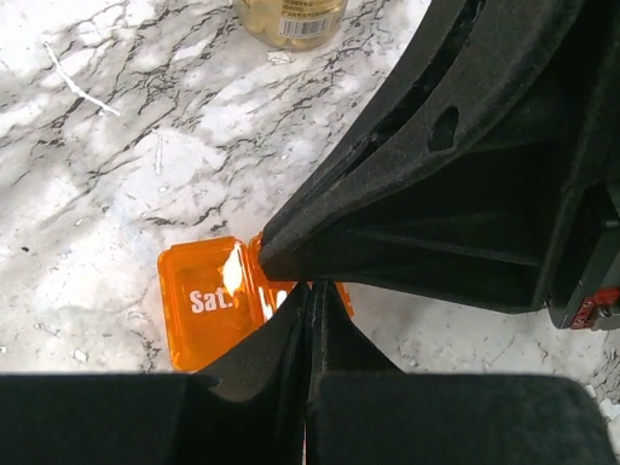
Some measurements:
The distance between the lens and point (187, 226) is 17.8 cm.
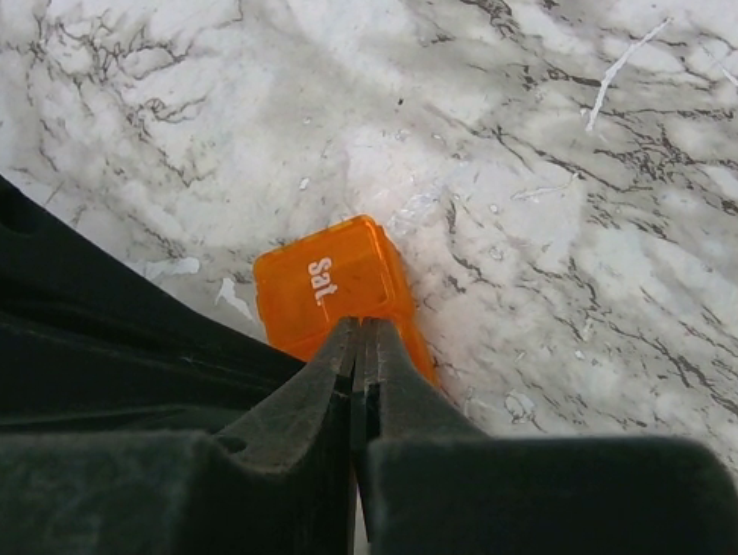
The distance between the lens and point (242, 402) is 12.8 cm.
